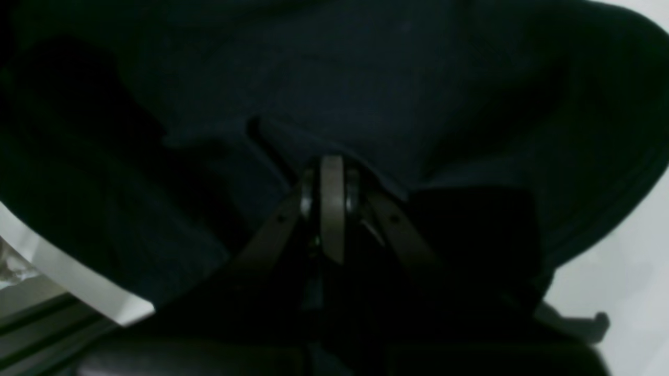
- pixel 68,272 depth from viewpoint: 20.6 cm.
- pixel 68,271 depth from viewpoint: 20.5 cm.
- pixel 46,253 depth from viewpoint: 20.9 cm.
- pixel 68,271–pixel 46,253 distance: 2.4 cm.
